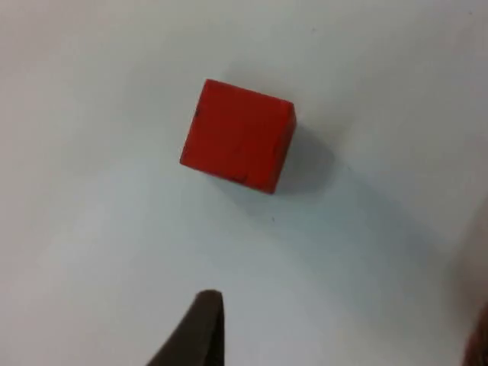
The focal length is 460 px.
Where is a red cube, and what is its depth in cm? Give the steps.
Pixel: (241, 130)
Edge pixels: (226, 178), (254, 91)
Apparent size = sqrt((254 - 226)**2 + (178 - 91)**2) = 91 px
Real size ~ 4.6 cm
Depth = focal length * real size / apparent size = 460 * 4.6 / 91 = 23.3 cm
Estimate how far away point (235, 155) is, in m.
0.235
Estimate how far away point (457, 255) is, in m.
0.265
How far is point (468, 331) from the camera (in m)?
0.262
